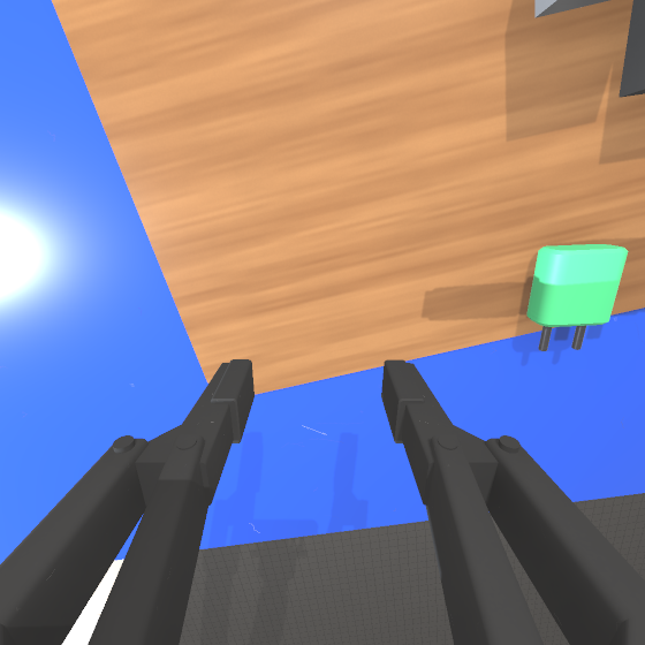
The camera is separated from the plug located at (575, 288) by 168 millimetres.
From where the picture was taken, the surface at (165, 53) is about 146 millimetres away.
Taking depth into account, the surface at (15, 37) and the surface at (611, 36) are 257 millimetres apart.
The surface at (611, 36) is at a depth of 149 millimetres.
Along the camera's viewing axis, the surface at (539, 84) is 155 millimetres out.
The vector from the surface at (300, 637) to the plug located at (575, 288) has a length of 1764 millimetres.
